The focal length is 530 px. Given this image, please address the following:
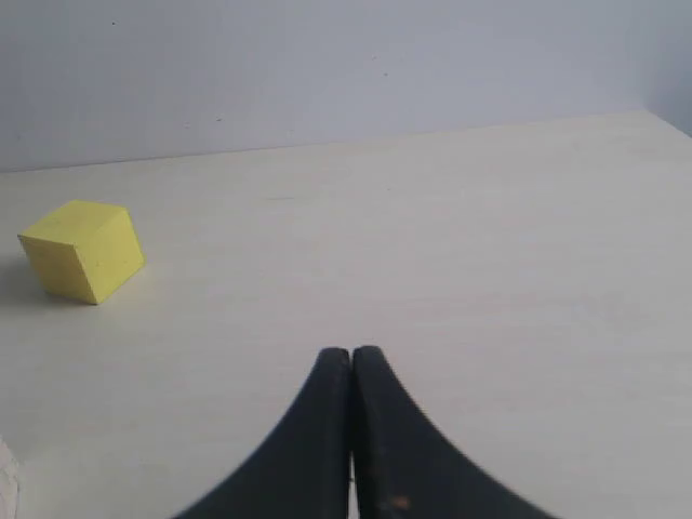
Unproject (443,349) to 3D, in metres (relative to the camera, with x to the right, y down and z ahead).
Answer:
(0.070, 0.078, 0.375)

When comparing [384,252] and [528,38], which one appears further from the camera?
[528,38]

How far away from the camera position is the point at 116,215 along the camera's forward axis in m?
0.45

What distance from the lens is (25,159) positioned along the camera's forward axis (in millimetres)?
678

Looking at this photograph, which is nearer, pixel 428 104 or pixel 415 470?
pixel 415 470

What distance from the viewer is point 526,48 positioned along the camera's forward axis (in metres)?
0.64

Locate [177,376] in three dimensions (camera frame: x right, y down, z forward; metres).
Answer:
(-0.115, 0.096, 0.370)

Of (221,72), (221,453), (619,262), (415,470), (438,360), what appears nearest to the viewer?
(415,470)

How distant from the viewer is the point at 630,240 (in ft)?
1.54

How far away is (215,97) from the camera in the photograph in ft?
2.13

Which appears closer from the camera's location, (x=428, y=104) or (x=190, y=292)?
(x=190, y=292)

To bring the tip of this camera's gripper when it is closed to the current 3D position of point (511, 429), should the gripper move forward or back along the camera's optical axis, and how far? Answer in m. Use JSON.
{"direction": "forward", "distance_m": 0.197}

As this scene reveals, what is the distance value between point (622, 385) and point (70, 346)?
0.39 meters

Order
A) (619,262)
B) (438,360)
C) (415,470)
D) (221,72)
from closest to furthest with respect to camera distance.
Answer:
(415,470), (438,360), (619,262), (221,72)

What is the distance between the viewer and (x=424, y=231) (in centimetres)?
50.3

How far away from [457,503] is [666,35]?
74.0cm

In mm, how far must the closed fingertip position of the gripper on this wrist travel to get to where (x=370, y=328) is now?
280

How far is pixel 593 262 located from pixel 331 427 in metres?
0.42

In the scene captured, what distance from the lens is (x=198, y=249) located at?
1.657 ft

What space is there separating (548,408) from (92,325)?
338 mm

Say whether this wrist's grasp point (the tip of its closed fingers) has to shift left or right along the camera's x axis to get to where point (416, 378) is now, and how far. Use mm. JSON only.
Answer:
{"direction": "right", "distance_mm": 46}

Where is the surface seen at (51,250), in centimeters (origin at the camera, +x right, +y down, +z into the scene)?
(-22.9, 0.9, 42.0)

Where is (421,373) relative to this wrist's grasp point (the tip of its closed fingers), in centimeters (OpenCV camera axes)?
(5.0, 5.7, 23.7)

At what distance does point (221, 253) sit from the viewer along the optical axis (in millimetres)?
496

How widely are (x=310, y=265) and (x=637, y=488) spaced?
0.28m

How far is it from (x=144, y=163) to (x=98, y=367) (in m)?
0.36

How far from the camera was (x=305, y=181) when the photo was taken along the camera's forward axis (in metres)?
0.61
